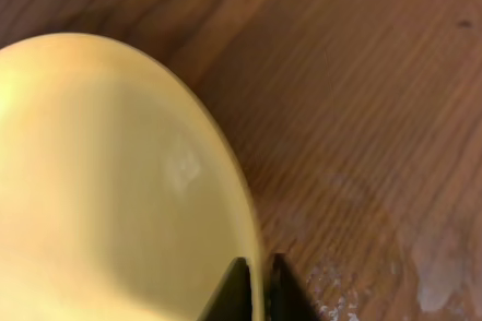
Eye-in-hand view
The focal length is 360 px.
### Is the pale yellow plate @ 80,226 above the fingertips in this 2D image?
Yes.

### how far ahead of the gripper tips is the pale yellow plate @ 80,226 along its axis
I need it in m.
The gripper's remaining advance to be level with the pale yellow plate @ 80,226 is 0.043 m.

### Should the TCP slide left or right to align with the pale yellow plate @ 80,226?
With the gripper as reference, the pale yellow plate @ 80,226 sits to the left.

